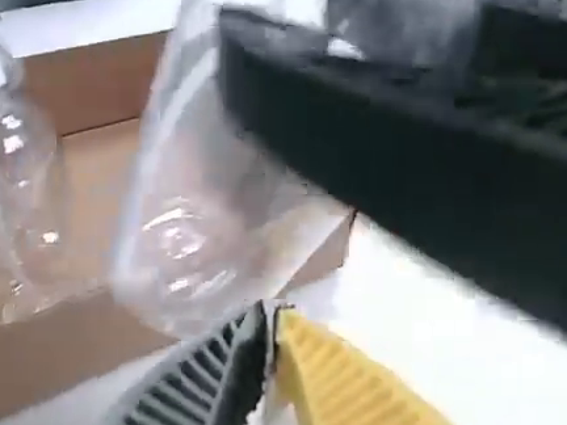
1. How far into the scene is the spot at (301, 343), counting from the camera?
11.7 cm
2. Camera-to-spot at (504, 343) range?
24.7 cm
3. The spot at (504, 343) and the spot at (97, 253): distance?
18.2 cm
